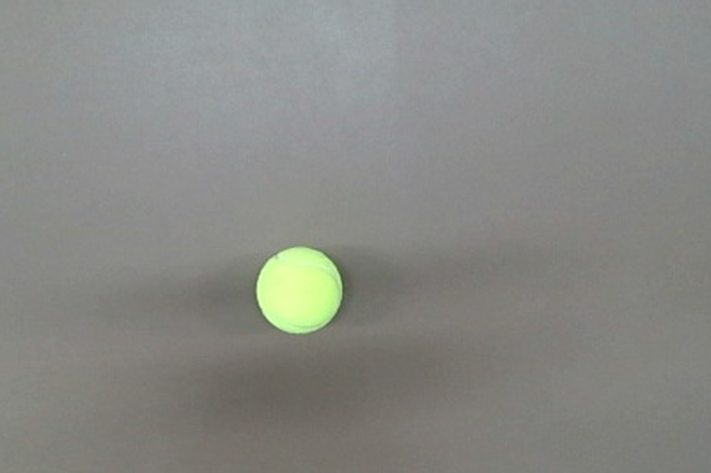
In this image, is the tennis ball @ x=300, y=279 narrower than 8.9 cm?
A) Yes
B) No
A)
